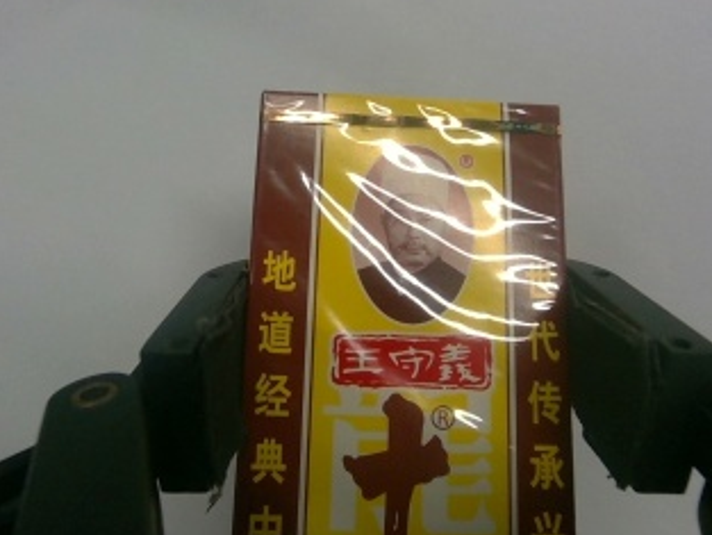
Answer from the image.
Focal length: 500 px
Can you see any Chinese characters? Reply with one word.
Yes
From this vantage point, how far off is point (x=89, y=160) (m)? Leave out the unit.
0.166
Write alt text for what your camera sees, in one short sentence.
A yellow and dark red box with Chinese writing and a portrait sits between two dark gripper fingers against a plain grey background.
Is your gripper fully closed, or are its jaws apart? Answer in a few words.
Jaws apart, around an object
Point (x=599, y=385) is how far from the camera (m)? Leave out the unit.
0.078
